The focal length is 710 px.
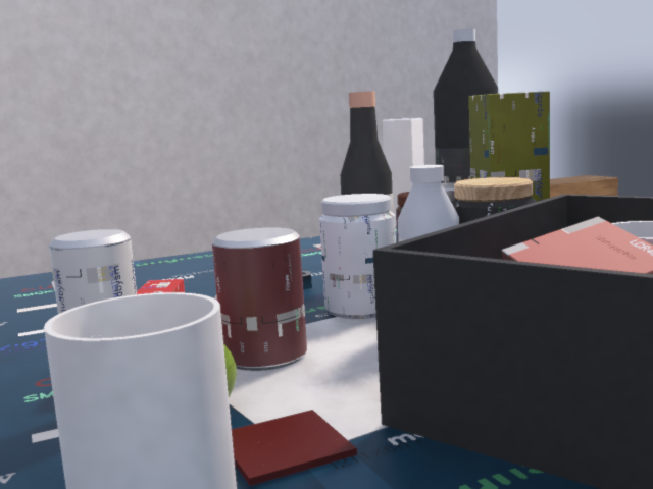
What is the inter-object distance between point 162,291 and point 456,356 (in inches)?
14.85

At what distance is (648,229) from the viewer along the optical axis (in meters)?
0.583

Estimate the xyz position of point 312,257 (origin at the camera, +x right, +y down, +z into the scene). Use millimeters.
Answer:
(-20, 19, 1057)

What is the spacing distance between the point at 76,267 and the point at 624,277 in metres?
0.339

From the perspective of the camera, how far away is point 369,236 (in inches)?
27.64

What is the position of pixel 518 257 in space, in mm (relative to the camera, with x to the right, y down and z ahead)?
(135, 9, 490)

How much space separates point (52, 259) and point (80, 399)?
17.4 centimetres

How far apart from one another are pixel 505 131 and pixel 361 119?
0.161 m

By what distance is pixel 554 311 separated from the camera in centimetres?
37.6

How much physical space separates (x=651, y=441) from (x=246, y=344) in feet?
1.078

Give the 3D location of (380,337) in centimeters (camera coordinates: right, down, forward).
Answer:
(3.5, 6.1, 46.1)

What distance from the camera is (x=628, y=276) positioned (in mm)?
347

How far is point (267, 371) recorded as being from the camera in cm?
59.0

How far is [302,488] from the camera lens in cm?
40.1

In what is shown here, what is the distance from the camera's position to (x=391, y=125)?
9.361ft

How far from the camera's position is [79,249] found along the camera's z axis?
473 mm

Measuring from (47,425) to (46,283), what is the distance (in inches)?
20.25

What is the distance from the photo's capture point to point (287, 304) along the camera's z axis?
1.927 feet
